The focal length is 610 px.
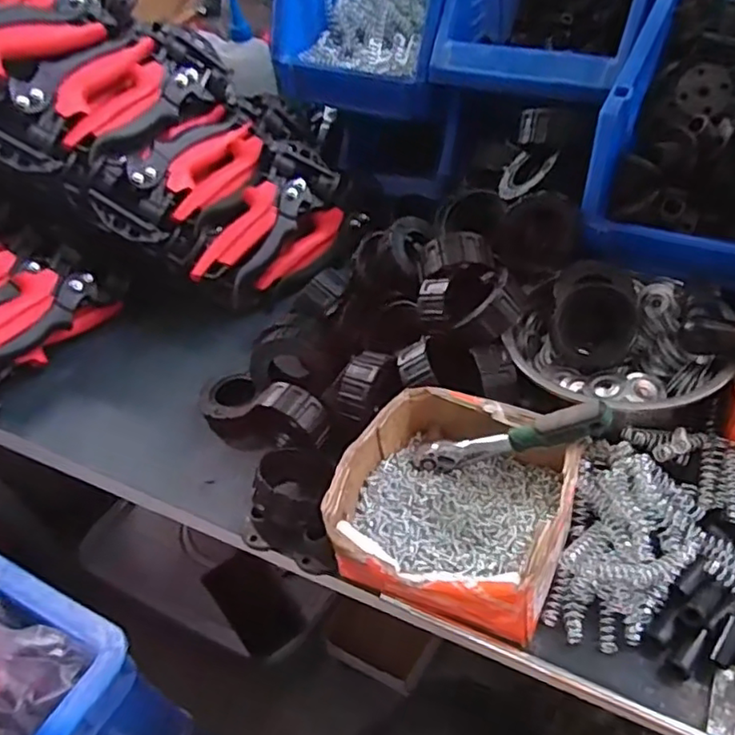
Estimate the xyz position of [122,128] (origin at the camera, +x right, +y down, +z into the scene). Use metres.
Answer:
(-0.244, -0.235, 0.684)

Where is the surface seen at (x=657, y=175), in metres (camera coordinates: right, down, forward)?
(0.238, -0.152, 0.496)

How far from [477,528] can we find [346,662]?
0.673 m

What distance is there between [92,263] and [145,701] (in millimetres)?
449

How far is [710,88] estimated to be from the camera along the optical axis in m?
0.502

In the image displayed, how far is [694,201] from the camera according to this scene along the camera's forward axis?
508 mm

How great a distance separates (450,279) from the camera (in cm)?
51.9

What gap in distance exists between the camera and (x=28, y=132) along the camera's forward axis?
2.093 ft

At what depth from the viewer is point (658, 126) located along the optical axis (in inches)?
20.83

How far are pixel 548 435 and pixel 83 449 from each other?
0.433 meters

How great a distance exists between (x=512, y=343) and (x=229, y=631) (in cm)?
58.1

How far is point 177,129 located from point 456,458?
48.9 centimetres

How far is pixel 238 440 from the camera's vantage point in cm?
55.8

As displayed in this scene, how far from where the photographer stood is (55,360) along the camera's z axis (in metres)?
0.689

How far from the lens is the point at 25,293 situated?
2.149ft

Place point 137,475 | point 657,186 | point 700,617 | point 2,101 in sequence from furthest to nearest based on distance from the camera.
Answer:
1. point 2,101
2. point 137,475
3. point 657,186
4. point 700,617

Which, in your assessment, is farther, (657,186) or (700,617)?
(657,186)

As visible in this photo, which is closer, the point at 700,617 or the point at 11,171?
the point at 700,617

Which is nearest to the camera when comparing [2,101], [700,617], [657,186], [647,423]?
[700,617]

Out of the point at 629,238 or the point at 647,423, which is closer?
the point at 647,423

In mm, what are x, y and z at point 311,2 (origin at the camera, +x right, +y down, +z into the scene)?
(-57, -405, 758)

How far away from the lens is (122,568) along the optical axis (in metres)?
0.900

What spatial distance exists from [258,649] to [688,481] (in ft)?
1.986
